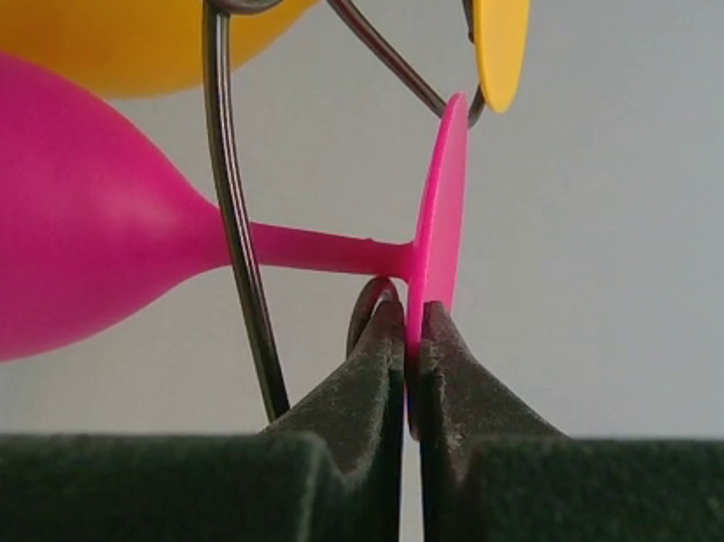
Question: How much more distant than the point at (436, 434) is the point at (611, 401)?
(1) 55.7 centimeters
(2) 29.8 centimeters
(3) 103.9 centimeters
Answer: 2

